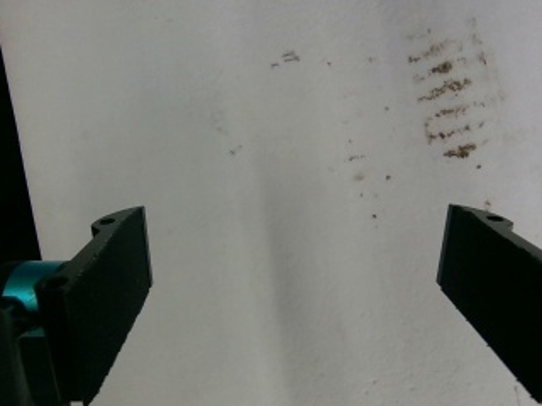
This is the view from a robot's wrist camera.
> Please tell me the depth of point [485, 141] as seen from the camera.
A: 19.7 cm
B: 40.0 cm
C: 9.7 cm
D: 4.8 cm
A: 19.7 cm
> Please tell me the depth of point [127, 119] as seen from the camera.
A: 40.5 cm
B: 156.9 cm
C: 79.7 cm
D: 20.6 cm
D: 20.6 cm
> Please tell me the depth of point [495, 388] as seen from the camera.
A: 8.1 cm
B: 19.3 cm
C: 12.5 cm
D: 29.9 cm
B: 19.3 cm
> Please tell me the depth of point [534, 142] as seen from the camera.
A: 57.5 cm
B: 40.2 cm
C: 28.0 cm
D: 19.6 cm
D: 19.6 cm
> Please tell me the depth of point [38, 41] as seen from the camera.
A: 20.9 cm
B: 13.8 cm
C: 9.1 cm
A: 20.9 cm
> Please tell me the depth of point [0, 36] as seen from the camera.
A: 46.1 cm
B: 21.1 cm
B: 21.1 cm
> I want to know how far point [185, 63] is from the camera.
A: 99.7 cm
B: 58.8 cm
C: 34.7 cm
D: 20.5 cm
D: 20.5 cm
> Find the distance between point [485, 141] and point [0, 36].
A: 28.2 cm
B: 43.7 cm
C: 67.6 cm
A: 28.2 cm
